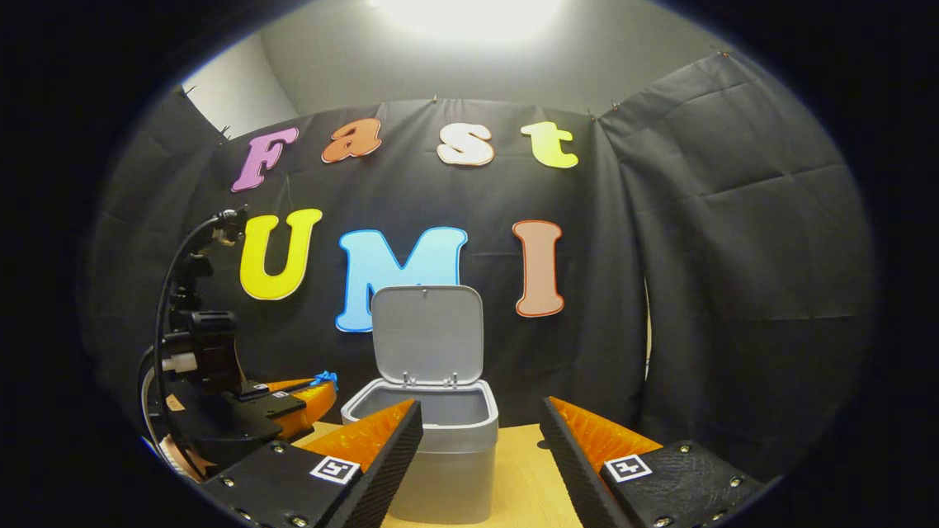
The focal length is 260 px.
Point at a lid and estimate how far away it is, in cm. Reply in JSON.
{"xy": [425, 314], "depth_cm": 43.1}
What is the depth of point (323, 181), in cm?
65.2
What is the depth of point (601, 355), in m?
0.740
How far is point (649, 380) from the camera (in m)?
0.667
